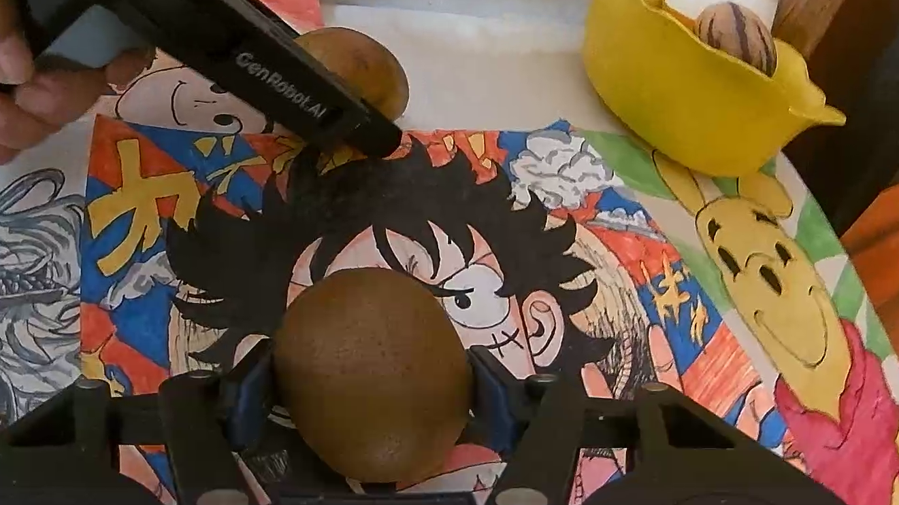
> Would you mind estimating how wide the brown kiwi is?
The brown kiwi: about 4.8 centimeters.
> Of the two, the brown kiwi and the bowl, which is closest to the camera?
The brown kiwi is closest.
> Distance of the brown kiwi at pixel x=371, y=374 relative to the bowl at pixel x=688, y=98?
It comes to 25.1 centimeters.
